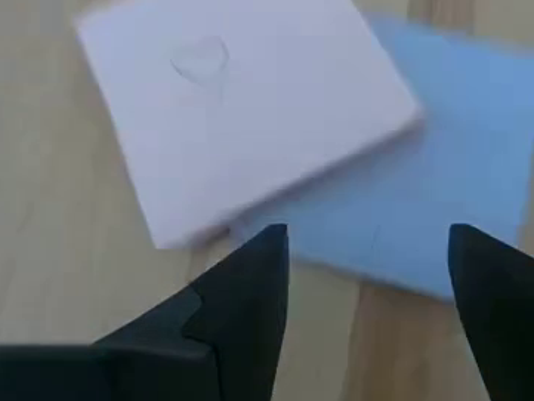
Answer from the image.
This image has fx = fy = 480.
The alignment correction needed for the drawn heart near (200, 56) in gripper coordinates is 5 cm left and 4 cm up.
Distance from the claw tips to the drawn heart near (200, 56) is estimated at 7 cm.
